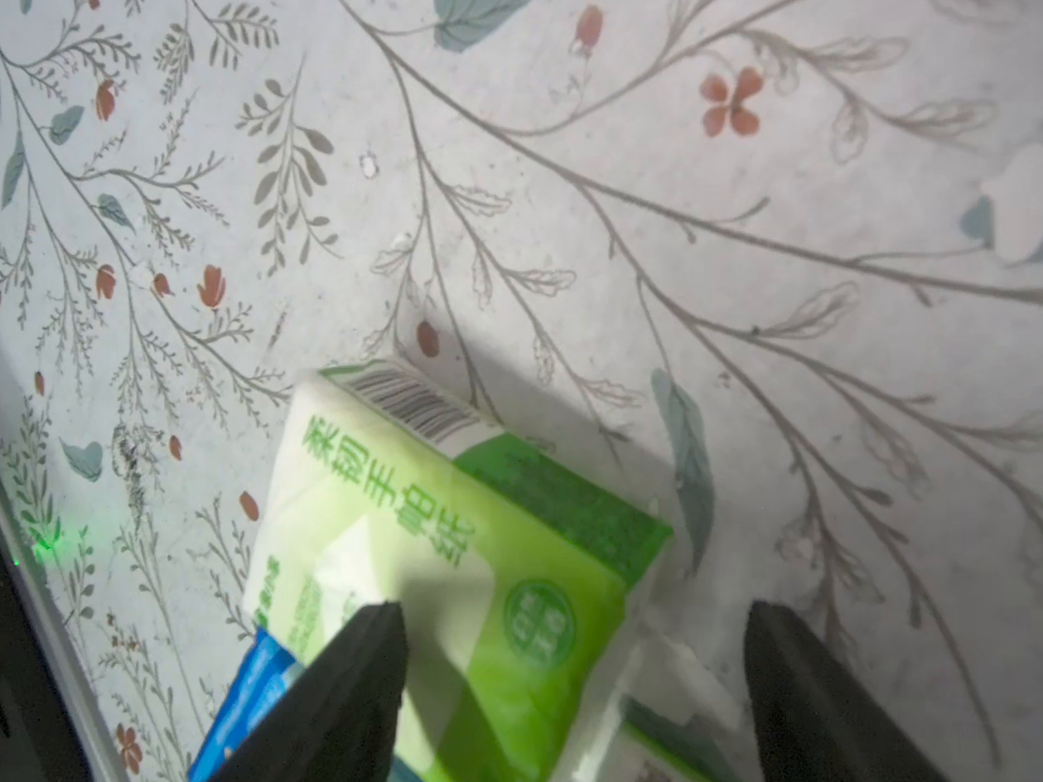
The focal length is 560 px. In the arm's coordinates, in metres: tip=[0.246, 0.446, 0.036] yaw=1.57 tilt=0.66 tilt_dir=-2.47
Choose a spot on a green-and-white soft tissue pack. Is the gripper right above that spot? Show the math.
Green-and-white soft tissue pack: at (456, 568)
Going straight down, the gripper lands at: (574, 640)
Offset right in the image ≈ -0.017 m
Offset up in the image ≈ 0.013 m
Image right, in the arm's axes = (cos(yaw), sin(yaw)) = (cos(1.57), sin(1.57)) = (0.001, 1.000)
Image up, in the arm's axes = (-sin(yaw), cos(yaw)) = (-1.000, 0.001)
Move = offset right × image right + offset up × image up = -0.017 × (0.001, 1.000) + 0.013 × (-1.000, 0.001) = (-0.013, -0.017) m
Goal = tip + move = (0.246, 0.446) + (-0.013, -0.017) = (0.233, 0.429) m
Distance to move = √((-0.013)² + (-0.017)²) = 0.021 m
Lined up (within 0.02 m)? 0.021 ≥ 0.02, so no
